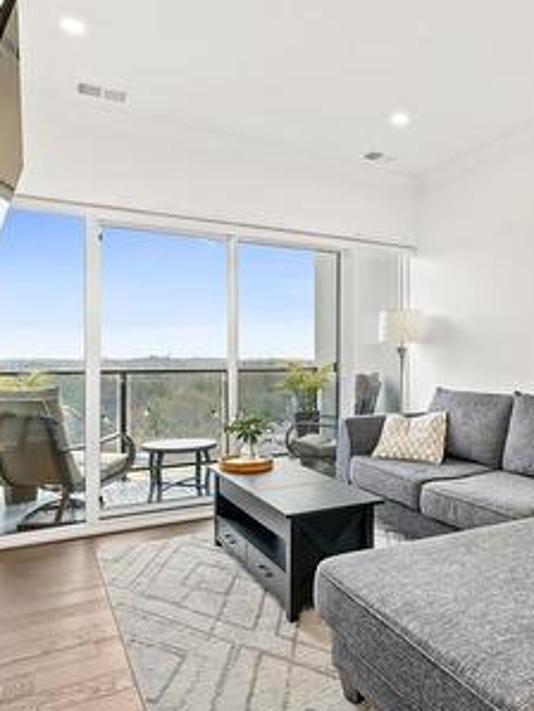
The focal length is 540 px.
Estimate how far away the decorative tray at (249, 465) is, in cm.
321.5
